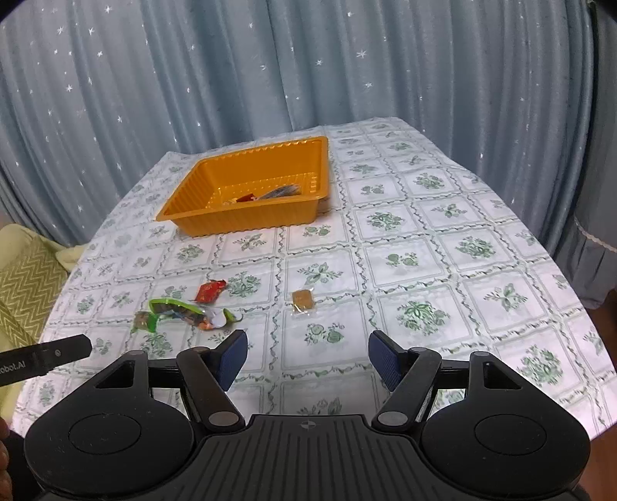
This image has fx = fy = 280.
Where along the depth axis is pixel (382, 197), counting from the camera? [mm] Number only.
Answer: 444
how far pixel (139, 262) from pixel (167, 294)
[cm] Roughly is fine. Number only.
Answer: 13
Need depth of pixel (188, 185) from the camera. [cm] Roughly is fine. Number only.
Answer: 49
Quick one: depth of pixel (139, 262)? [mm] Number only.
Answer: 442
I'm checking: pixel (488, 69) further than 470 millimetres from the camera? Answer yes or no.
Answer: Yes
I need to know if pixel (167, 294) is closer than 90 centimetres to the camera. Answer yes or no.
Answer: Yes
